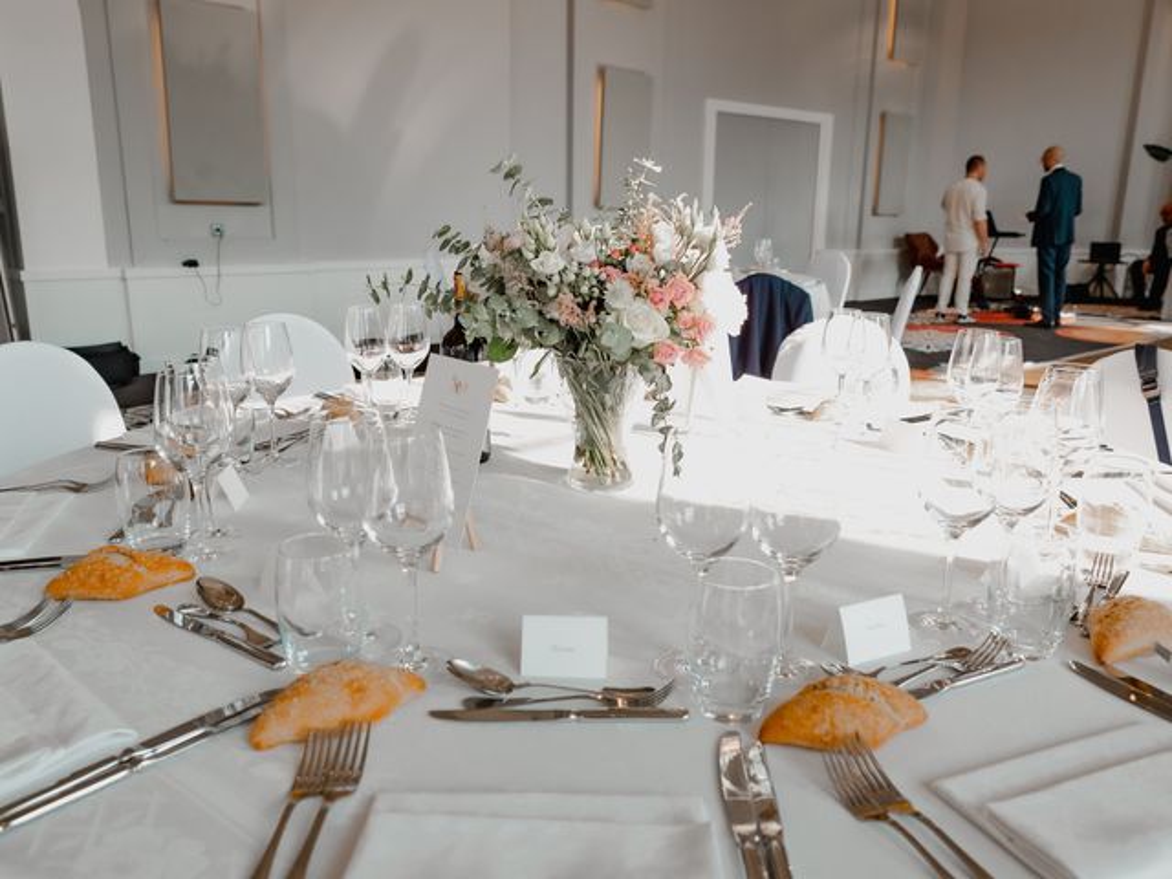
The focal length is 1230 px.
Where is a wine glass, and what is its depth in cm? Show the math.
Position in the image: (698, 506)
Edges: (680, 672), (705, 425)
Apparent span = sqrt((705 - 680)**2 + (672 - 425)**2) = 248 px
Real span ~ 20.8 cm
Distance = focal length * real span / apparent span = 1230 * 20.8 / 248 = 103.2 cm
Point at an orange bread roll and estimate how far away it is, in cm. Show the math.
Position in the image: (332, 700)
Edges: (249, 729), (416, 674)
Apparent span = sqrt((416 - 249)**2 + (729 - 674)**2) = 176 px
Real span ~ 12.9 cm
Distance = focal length * real span / apparent span = 1230 * 12.9 / 176 = 90.2 cm
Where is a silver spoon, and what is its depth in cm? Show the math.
Position in the image: (510, 683)
Edges: (447, 669), (654, 691)
Apparent span = sqrt((654 - 447)**2 + (691 - 669)**2) = 208 px
Real span ~ 16.4 cm
Distance = focal length * real span / apparent span = 1230 * 16.4 / 208 = 97.0 cm
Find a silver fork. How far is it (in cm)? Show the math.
Position in the image: (597, 696)
Edges: (464, 704), (671, 693)
Apparent span = sqrt((671 - 464)**2 + (704 - 693)**2) = 207 px
Real span ~ 15.9 cm
Distance = focal length * real span / apparent span = 1230 * 15.9 / 207 = 94.5 cm
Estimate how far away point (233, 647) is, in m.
1.02
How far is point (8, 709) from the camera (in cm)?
91.3
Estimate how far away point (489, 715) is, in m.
0.93
